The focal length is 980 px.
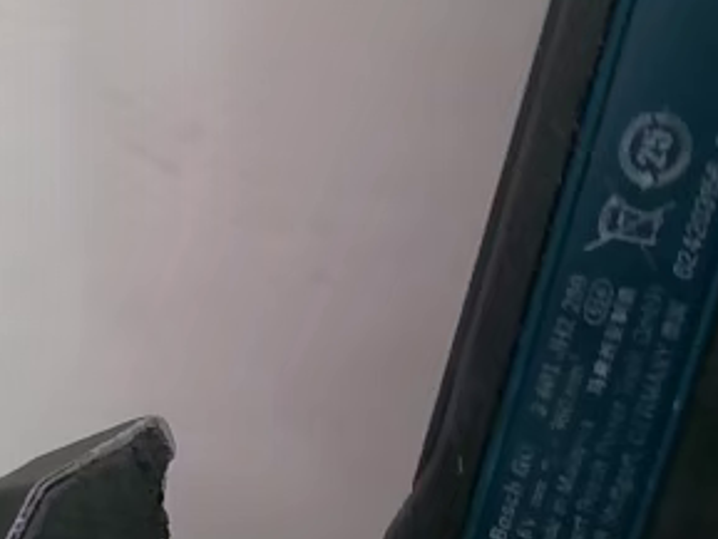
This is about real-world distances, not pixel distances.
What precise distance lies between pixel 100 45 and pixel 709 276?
0.077m

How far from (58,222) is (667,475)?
0.079 metres

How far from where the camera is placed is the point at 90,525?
8.3 centimetres

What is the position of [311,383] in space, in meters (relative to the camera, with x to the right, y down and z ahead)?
(-0.005, 0.013, 0.111)

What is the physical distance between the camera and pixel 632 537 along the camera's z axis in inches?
2.77

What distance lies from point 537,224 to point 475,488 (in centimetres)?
2.1

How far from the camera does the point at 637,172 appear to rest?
7.0 cm

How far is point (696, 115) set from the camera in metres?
0.069

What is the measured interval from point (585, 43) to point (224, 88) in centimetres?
5.2

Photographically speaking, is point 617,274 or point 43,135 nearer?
point 617,274

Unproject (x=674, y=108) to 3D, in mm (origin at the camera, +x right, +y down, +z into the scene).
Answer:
(23, -12, 70)

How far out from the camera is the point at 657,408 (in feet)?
0.228

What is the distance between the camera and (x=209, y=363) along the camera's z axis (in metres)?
0.115

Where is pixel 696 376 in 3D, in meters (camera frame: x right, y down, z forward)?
(0.025, 0.008, 0.069)

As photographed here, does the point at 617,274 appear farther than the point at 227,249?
No

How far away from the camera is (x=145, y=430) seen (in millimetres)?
98

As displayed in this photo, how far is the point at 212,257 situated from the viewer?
0.116m

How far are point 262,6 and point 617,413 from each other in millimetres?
65

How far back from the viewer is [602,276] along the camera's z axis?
7.1cm
